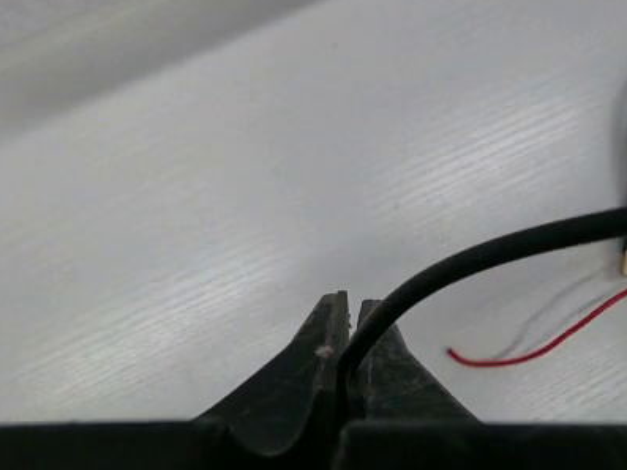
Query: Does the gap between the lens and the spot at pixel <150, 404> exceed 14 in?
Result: no
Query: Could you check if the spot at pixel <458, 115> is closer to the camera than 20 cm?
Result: no
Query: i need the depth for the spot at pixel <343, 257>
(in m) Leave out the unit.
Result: 0.293
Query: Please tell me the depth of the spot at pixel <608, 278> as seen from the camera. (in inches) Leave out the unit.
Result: 11.4
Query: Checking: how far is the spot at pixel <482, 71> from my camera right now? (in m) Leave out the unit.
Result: 0.298
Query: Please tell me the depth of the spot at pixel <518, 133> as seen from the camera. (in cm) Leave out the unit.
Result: 29.5
